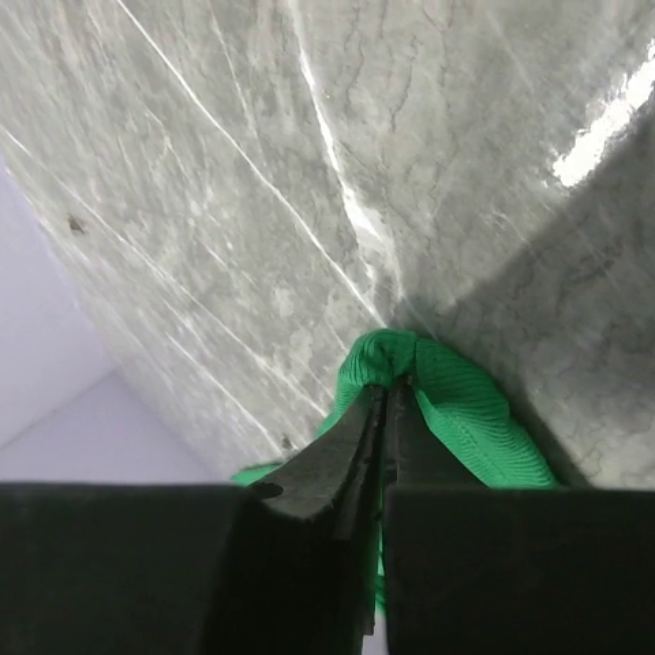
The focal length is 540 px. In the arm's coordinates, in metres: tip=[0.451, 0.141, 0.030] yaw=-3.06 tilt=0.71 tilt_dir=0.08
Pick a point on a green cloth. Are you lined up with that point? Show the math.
Green cloth: pixel (466, 410)
Going straight down, the gripper lands at: (425, 356)
Gap right in the picture ≈ 0.020 m
Gap up in the picture ≈ 0.002 m
Picture right, in the arm's axes = (cos(yaw), sin(yaw)) = (cos(-3.06), sin(-3.06)) = (-0.997, -0.082)
Picture up, in the arm's axes = (-sin(yaw), cos(yaw)) = (0.082, -0.997)
Move = gap right × picture right + gap up × picture up = 0.020 × (-0.997, -0.082) + 0.002 × (0.082, -0.997) = (-0.020, -0.004) m
Goal = tip + move = (0.451, 0.141) + (-0.020, -0.004) = (0.431, 0.137) m
Distance to move = √((-0.020)² + (-0.004)²) = 0.02040 m
Lined up (within 0.02 m)? 0.02040 ≥ 0.02, so no
